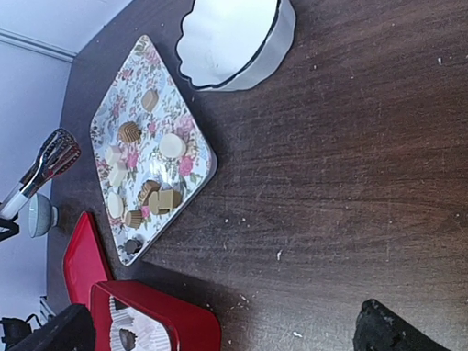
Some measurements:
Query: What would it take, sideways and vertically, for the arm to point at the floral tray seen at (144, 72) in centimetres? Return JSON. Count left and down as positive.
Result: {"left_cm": 11.8, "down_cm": -2.5}
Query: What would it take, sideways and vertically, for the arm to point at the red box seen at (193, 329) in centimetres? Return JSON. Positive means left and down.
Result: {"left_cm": 2.6, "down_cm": 15.7}
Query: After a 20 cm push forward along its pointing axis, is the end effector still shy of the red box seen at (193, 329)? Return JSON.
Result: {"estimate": false}
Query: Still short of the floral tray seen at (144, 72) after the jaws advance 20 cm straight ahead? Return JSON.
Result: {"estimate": true}
